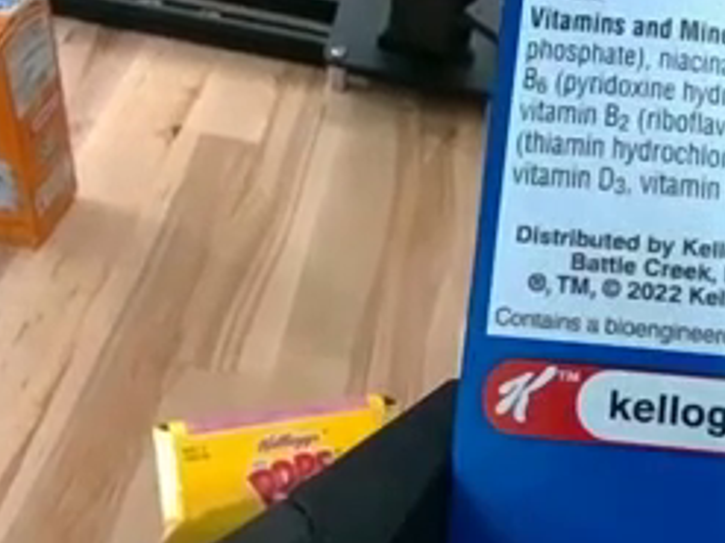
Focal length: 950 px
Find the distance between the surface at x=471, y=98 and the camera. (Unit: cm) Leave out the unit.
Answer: 63.9
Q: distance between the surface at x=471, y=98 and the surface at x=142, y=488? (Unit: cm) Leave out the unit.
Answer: 33.8
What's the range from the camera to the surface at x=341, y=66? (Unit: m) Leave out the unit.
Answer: 0.630
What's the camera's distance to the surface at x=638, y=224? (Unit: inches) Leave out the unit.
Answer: 3.3
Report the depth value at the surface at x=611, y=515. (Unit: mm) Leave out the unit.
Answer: 81
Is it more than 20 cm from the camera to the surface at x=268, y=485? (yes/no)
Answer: Yes
